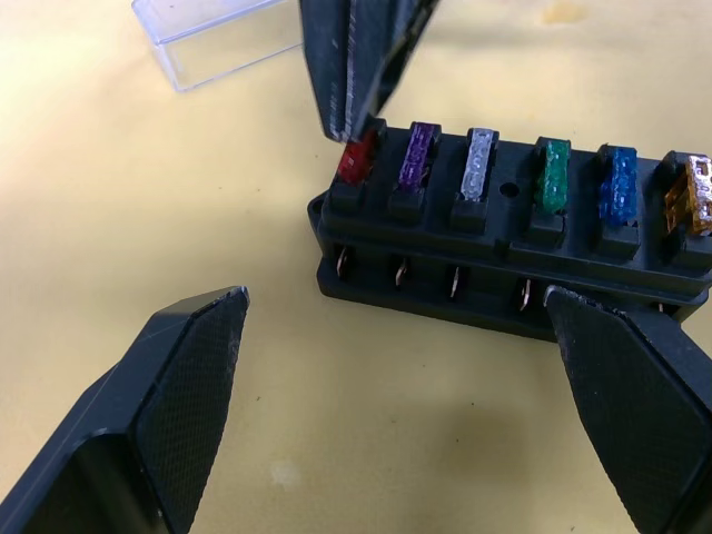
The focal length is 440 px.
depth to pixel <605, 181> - 10.6 centimeters
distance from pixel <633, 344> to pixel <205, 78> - 19.1 centimeters
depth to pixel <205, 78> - 19.2 centimeters
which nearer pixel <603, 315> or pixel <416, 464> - pixel <603, 315>
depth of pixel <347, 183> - 11.0 centimeters
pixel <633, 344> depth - 7.0 centimeters
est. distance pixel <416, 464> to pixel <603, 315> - 5.6 centimeters
